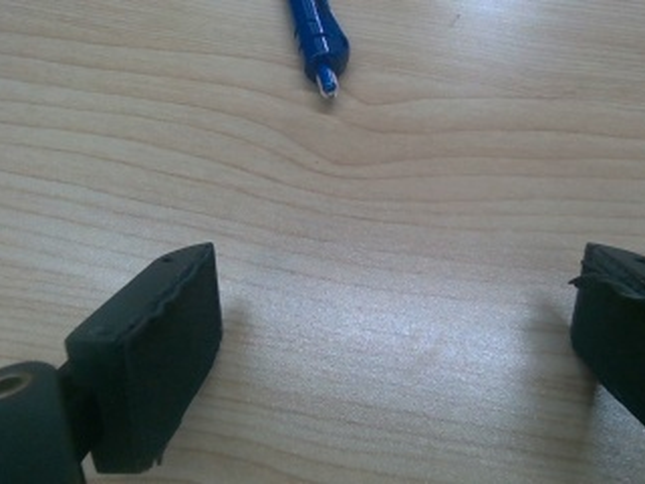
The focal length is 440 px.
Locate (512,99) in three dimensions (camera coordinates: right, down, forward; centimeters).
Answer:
(6.0, -4.5, 13.3)

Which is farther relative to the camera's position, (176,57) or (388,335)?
(176,57)

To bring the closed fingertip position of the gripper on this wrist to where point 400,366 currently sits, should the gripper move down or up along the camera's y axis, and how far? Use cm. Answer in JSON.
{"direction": "down", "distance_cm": 2.2}

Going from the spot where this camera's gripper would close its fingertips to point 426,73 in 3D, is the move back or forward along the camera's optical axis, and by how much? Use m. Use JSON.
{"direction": "forward", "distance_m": 0.030}

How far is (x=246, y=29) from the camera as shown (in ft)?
0.517

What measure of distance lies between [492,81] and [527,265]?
0.065 m

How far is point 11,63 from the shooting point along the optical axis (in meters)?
0.156

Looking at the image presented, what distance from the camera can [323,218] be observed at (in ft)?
0.388

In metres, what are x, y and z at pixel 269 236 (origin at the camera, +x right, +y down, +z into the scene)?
(-0.014, -0.001, 0.117)

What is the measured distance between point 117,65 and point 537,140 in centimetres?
13.8

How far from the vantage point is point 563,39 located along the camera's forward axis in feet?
0.474

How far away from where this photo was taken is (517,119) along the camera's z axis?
130mm

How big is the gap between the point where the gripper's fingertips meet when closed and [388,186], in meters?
0.024

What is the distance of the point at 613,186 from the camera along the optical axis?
0.116 meters

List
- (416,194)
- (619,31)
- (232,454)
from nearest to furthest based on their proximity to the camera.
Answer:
(232,454) < (416,194) < (619,31)

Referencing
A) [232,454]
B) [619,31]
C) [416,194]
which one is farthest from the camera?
[619,31]

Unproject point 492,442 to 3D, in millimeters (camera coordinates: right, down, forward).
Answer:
(36, 43, 90)

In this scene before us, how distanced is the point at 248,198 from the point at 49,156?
0.205 feet

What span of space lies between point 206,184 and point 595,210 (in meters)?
0.108

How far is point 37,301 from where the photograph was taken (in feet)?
0.369

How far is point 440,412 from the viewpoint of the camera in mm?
93

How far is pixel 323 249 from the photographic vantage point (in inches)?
4.49

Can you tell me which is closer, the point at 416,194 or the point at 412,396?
the point at 412,396

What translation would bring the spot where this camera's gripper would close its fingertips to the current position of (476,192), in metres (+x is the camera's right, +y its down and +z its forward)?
(0.025, -0.020, 0.007)

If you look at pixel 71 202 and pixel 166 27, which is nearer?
pixel 71 202

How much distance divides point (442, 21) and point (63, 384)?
0.155 meters
